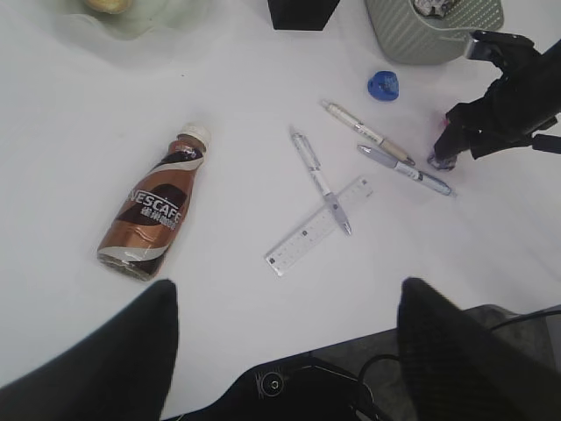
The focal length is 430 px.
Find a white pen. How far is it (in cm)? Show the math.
Pixel: (336, 110)
Opposite edges: (322, 100), (414, 164)
Apparent size = sqrt((414 - 322)**2 + (164 - 100)**2) = 112 px
True size ~ 14.7 cm
Distance = focal length * true size / apparent size = 430 * 14.7 / 112 = 56.4 cm
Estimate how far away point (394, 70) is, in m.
0.61
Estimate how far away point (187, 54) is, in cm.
51.6
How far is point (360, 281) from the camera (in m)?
0.50
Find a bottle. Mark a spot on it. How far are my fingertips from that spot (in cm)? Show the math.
Where the fingertips would meet: pixel (289, 309), depth ~ 12.0 cm
Bottle: pixel (137, 241), depth ~ 38.3 cm
Forward = object depth - fingertip depth = 38.3 - 12.0 = 26.3 cm
Right of the fingertips ~ -13.0 cm
Down from the fingertips ~ 0.9 cm
Straight-line distance = sqrt(forward**2 + right**2 + down**2) = sqrt(26.3**2 + (-13.0)**2 + 0.9**2) = 29.4 cm
